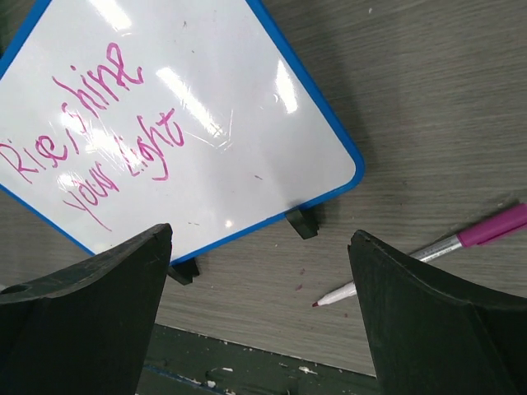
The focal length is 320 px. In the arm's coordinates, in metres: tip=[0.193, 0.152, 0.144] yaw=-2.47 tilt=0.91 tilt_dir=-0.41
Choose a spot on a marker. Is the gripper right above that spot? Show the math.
Marker: at (436, 251)
Spot straight below the gripper: (344, 205)
Gap right in the image ≈ 0.069 m
Gap up in the image ≈ -0.029 m
Image right, in the arm's axes = (cos(yaw), sin(yaw)) = (cos(-2.47), sin(-2.47)) = (-0.783, -0.622)
Image up, in the arm's axes = (-sin(yaw), cos(yaw)) = (0.622, -0.783)
Move = gap right × image right + gap up × image up = 0.069 × (-0.783, -0.622) + (-0.029) × (0.622, -0.783) = (-0.072, -0.020) m
Target = tip + move = (0.193, 0.152) + (-0.072, -0.020) = (0.121, 0.132) m
Length of the move = √((-0.072)² + (-0.020)²) = 0.075 m
Lined up (within 0.02 m)? 0.075 ≥ 0.02, so no
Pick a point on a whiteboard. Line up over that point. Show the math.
Whiteboard: at (190, 99)
Spot straight below the gripper: (344, 205)
Gap right in the image ≈ -0.075 m
Gap up in the image ≈ 0.075 m
Image right, in the arm's axes = (cos(yaw), sin(yaw)) = (cos(-2.47), sin(-2.47)) = (-0.783, -0.622)
Image up, in the arm's axes = (-sin(yaw), cos(yaw)) = (0.622, -0.783)
Move = gap right × image right + gap up × image up = -0.075 × (-0.783, -0.622) + 0.075 × (0.622, -0.783) = (0.105, -0.012) m
Target = tip + move = (0.193, 0.152) + (0.105, -0.012) = (0.298, 0.140) m
Length of the move = √(0.105² + (-0.012)²) = 0.106 m
Lined up before moving (within 0.02 m)? 0.106 ≥ 0.02, so no
